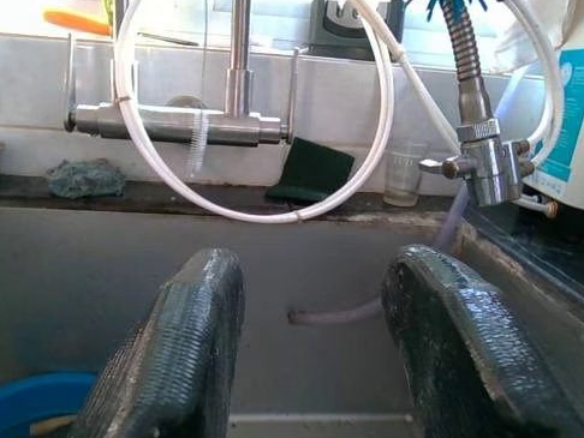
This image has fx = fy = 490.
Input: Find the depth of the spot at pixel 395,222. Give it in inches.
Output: 17.0in
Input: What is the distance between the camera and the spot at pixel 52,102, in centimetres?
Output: 41.9cm
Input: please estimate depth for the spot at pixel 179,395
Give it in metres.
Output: 0.057m
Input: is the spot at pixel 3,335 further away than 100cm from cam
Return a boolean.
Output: false
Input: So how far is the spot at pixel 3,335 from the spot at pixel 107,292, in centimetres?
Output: 10.3cm
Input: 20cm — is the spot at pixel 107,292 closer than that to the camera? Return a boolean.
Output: false
